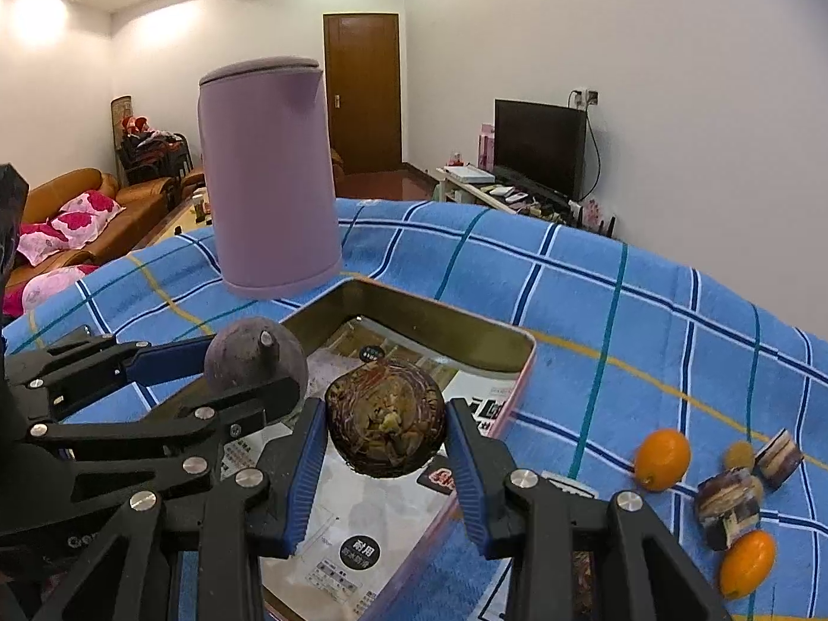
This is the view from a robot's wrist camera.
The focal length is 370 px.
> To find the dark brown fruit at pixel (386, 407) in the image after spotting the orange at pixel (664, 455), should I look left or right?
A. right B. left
B.
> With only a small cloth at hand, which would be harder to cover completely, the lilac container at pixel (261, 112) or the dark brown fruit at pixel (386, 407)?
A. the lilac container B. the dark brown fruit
A.
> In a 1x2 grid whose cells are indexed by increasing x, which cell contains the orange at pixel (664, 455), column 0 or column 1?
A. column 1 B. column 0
A.
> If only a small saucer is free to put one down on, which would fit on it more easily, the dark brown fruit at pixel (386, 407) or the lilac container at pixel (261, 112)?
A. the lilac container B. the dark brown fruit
B.
